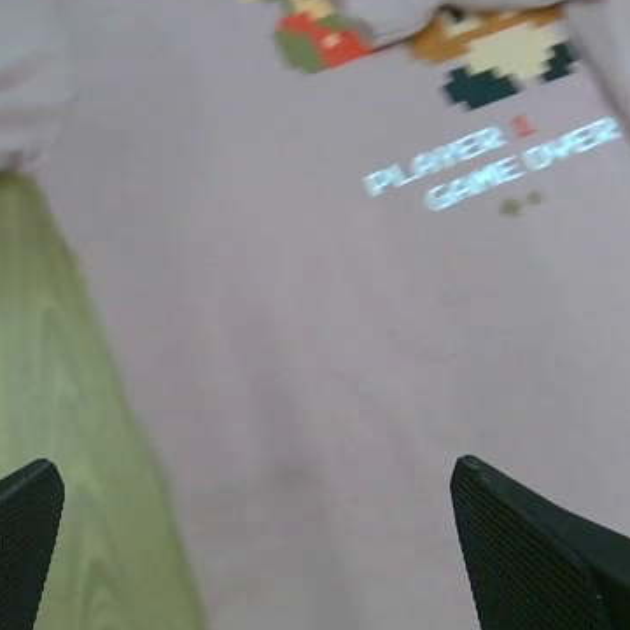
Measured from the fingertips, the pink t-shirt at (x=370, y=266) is 22.2 cm away.
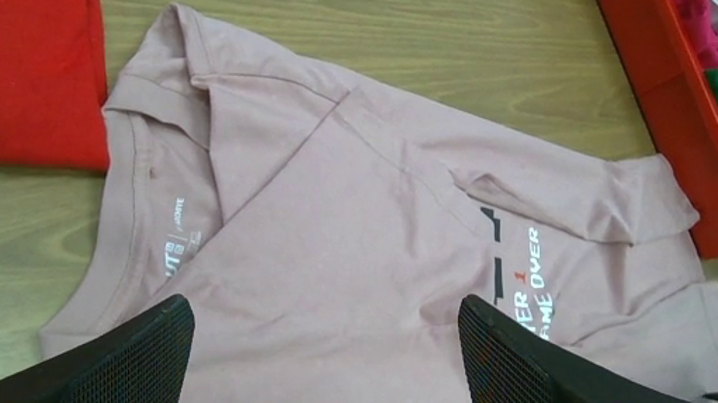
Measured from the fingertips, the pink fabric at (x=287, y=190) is 22.1 cm away.
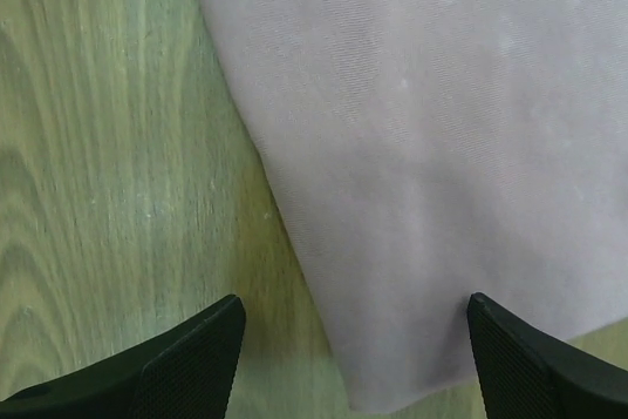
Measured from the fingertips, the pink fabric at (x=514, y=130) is 7.7 cm away.
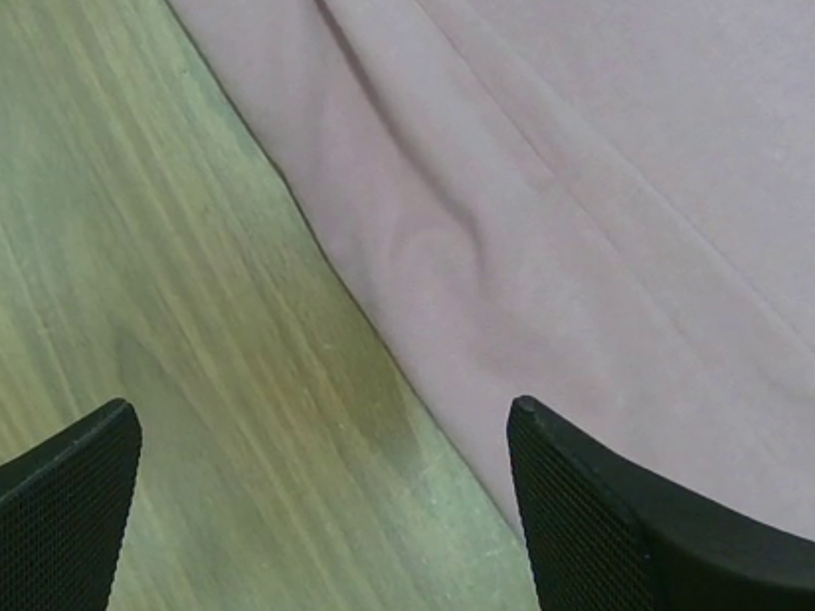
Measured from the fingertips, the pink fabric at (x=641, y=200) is 16.4 cm away.
